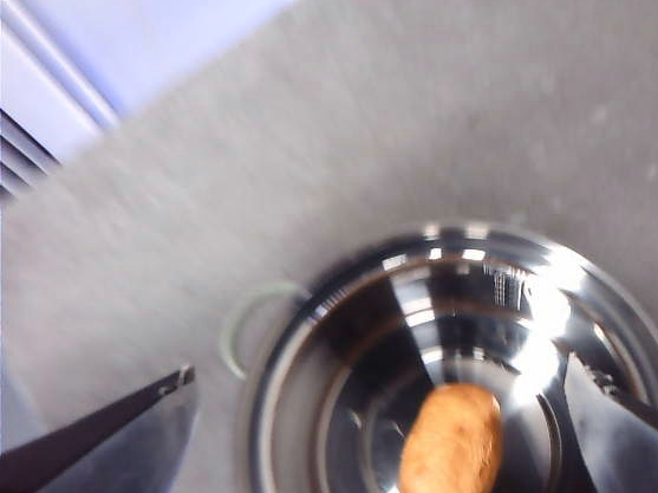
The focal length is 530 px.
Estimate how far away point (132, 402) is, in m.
0.105
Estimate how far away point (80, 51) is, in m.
1.188
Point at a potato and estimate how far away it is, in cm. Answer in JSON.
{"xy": [450, 464], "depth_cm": 30.0}
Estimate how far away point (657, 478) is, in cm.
9.8
